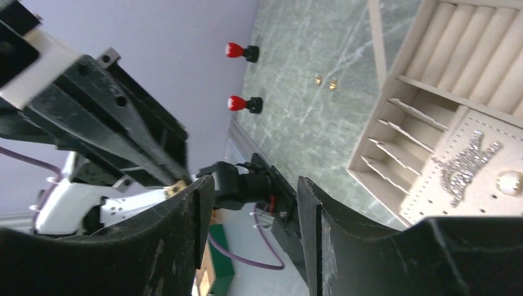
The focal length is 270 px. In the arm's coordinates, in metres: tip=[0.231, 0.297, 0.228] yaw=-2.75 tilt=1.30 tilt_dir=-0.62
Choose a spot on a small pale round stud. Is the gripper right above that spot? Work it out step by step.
Small pale round stud: at (509, 183)
Where the gripper would land: (415, 177)
Error right in the image ≈ 0.060 m
Error up in the image ≈ -0.002 m
Image right, in the arm's axes = (cos(yaw), sin(yaw)) = (cos(-2.75), sin(-2.75)) = (-0.924, -0.382)
Image up, in the arm's axes = (-sin(yaw), cos(yaw)) = (0.382, -0.924)
Move = error right × image right + error up × image up = 0.060 × (-0.924, -0.382) + (-0.002) × (0.382, -0.924) = (-0.056, -0.021) m
Target = tip + move = (0.231, 0.297) + (-0.056, -0.021) = (0.175, 0.276) m
Distance to move = √((-0.056)² + (-0.021)²) = 0.060 m
Lined up (within 0.02 m)? 0.060 ≥ 0.02, so no
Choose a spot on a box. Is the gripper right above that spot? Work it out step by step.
Box: at (436, 163)
Where the gripper would land: (415, 177)
Error right in the image ≈ 0.018 m
Error up in the image ≈ 0.011 m
Image right, in the arm's axes = (cos(yaw), sin(yaw)) = (cos(-2.75), sin(-2.75)) = (-0.924, -0.382)
Image up, in the arm's axes = (-sin(yaw), cos(yaw)) = (0.382, -0.924)
Move = error right × image right + error up × image up = 0.018 × (-0.924, -0.382) + 0.011 × (0.382, -0.924) = (-0.012, -0.017) m
Target = tip + move = (0.231, 0.297) + (-0.012, -0.017) = (0.219, 0.280) m
Distance to move = √((-0.012)² + (-0.017)²) = 0.021 m
Lined up (within 0.02 m)? 0.021 ≥ 0.02, so no
